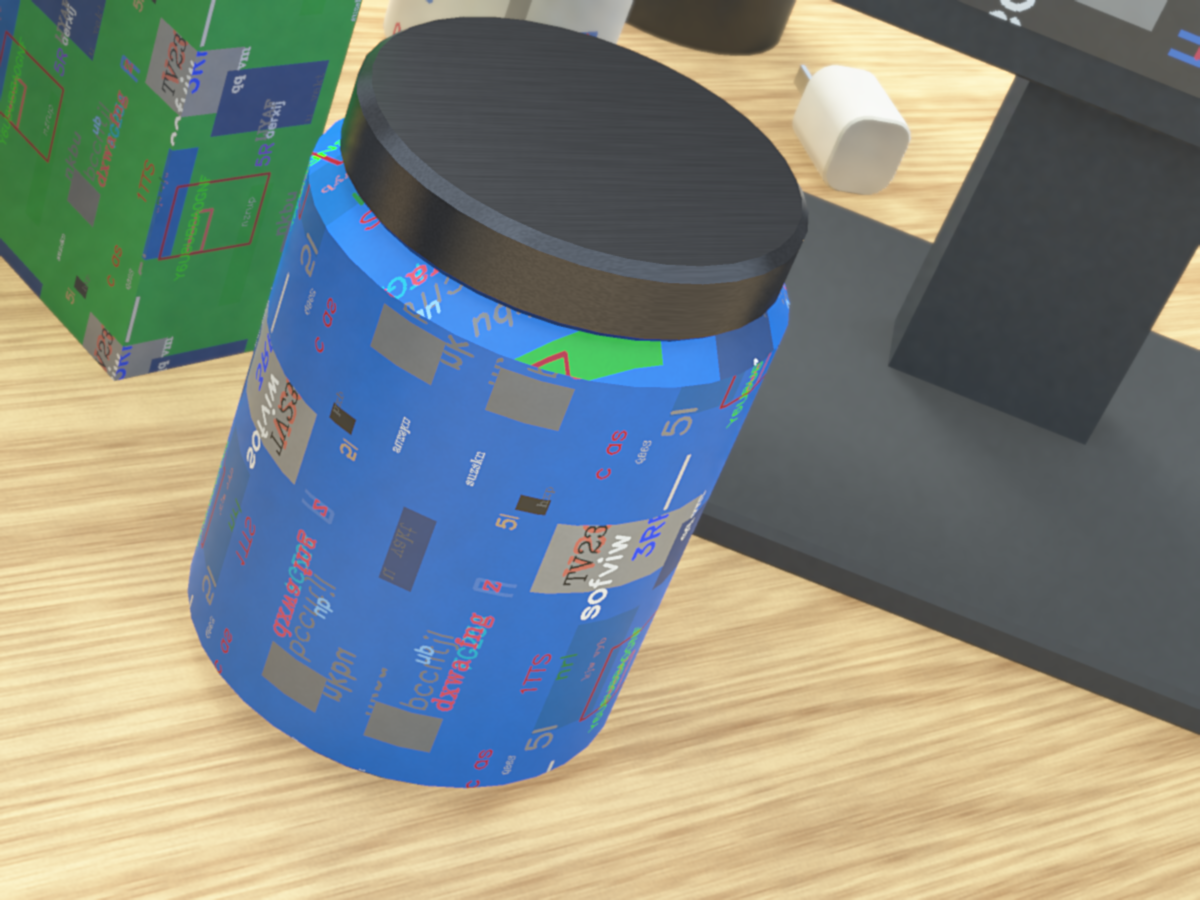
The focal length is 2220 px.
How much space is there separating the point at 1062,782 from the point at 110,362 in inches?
8.77

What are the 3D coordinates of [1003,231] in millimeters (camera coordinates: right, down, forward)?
(99, -54, 546)

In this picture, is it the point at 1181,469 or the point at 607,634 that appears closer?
the point at 607,634

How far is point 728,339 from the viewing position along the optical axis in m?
0.367

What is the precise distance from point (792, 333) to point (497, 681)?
20.3 centimetres

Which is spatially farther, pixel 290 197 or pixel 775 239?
pixel 290 197

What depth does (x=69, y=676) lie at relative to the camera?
40.4 cm

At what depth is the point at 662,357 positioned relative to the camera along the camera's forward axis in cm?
35.8

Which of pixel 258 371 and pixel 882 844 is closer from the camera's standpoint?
pixel 258 371

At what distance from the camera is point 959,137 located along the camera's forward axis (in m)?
0.726

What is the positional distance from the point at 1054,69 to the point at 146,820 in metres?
0.270

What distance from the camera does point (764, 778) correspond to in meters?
0.445

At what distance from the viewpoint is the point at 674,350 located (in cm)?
35.9

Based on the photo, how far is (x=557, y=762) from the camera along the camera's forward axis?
1.369ft

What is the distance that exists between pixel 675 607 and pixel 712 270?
5.59 inches

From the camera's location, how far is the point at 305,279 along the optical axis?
0.370m

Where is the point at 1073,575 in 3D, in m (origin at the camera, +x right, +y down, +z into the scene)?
(0.111, 0.030, 0.522)
